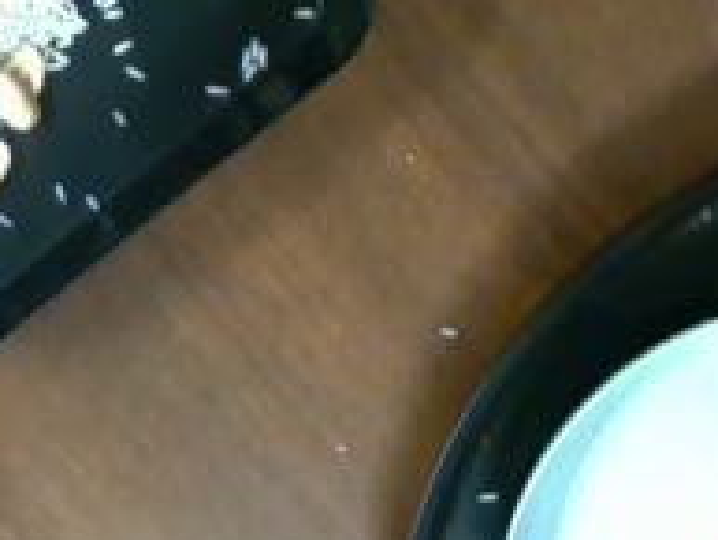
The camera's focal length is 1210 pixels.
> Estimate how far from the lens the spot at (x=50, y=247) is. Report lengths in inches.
about 14.6 in
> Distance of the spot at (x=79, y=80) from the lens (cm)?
about 36.2 cm
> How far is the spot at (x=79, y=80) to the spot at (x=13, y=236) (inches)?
about 2.1 in
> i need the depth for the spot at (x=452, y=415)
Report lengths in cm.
about 40.3 cm
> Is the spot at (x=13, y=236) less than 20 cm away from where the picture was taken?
no
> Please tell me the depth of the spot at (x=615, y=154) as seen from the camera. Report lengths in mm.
about 394 mm
